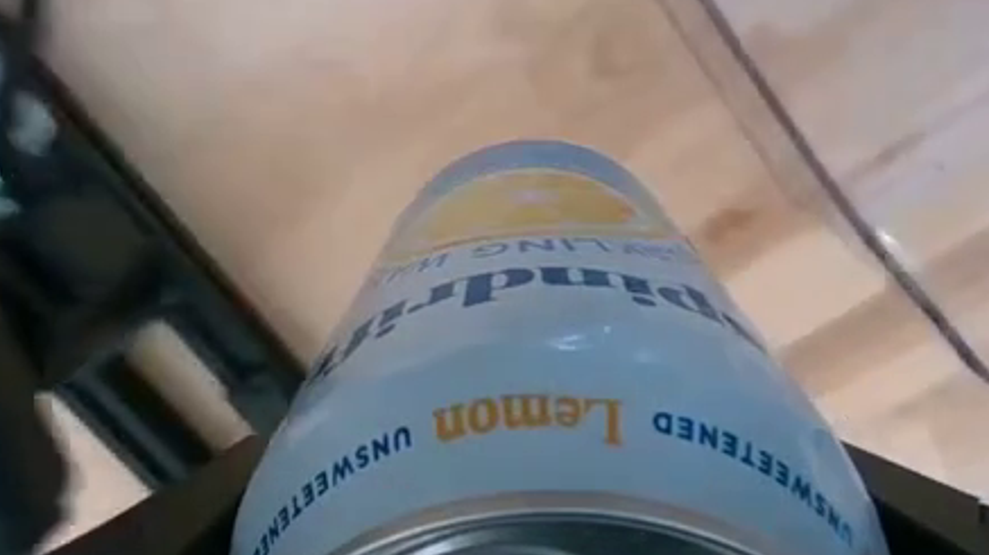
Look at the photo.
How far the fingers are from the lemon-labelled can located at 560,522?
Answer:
55 mm
